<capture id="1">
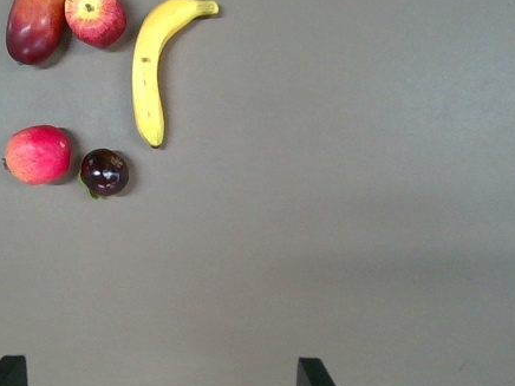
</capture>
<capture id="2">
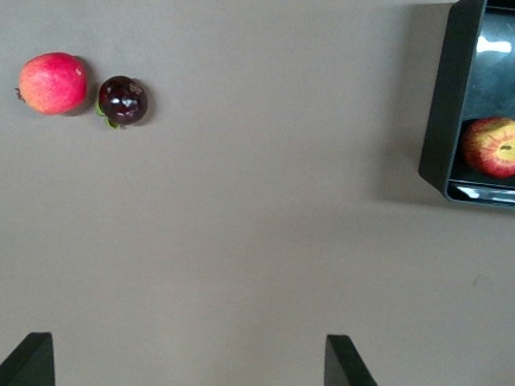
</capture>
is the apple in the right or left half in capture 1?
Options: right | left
left
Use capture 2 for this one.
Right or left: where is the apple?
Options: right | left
right
